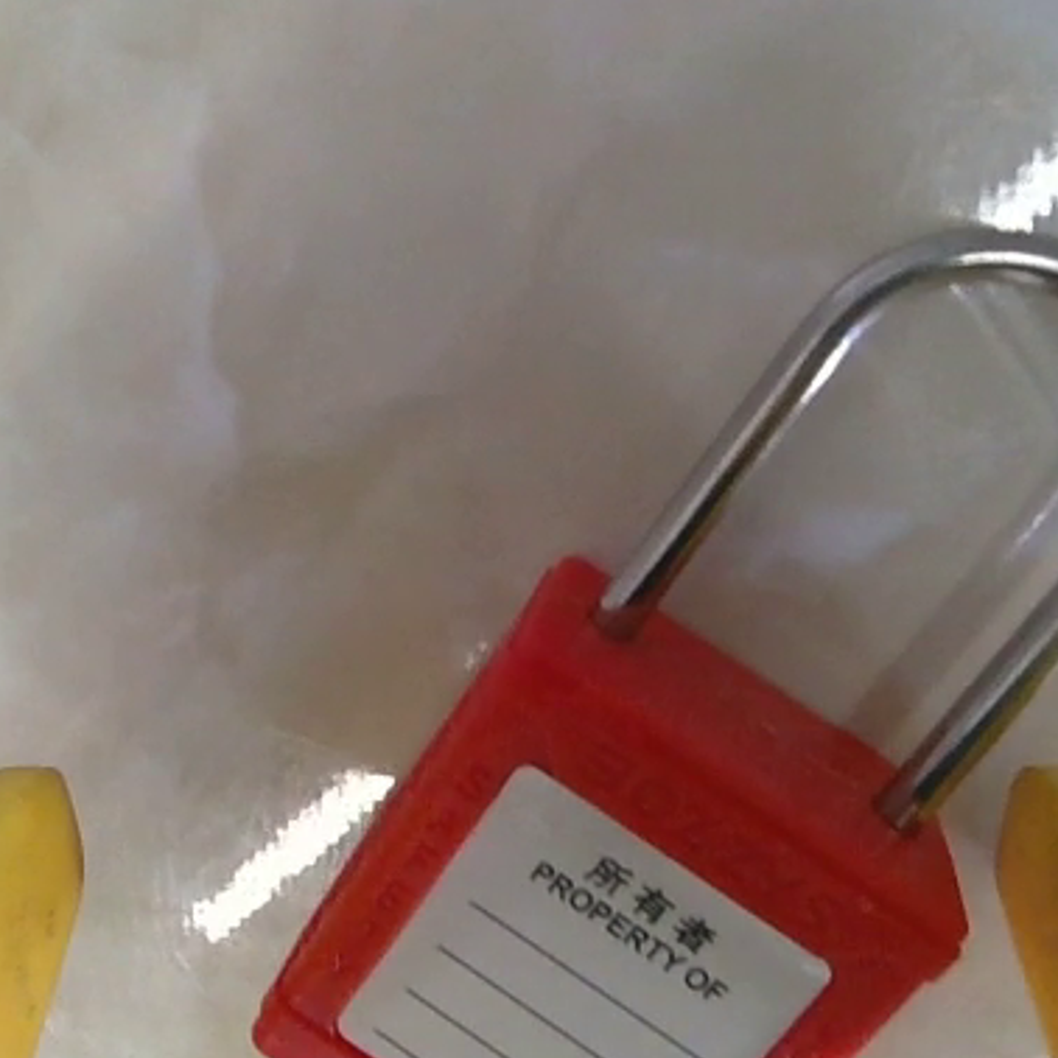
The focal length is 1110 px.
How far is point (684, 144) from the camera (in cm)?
9.1
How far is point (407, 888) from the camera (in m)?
0.09
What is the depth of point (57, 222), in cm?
10.3
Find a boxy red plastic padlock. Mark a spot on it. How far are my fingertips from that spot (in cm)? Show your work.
Where the fingertips would meet: at (539, 822), depth ≈ 9.3 cm
Boxy red plastic padlock: at (633, 863), depth ≈ 8.1 cm
Ahead = object depth - fingertip depth = 8.1 - 9.3 = -1.2 cm
Right of the fingertips ≈ 0.7 cm
Down from the fingertips ≈ -0.1 cm
Straight-line distance = √(ahead² + right² + down²) = √((-1.2)² + 0.7² + (-0.1)²) = 1.4 cm
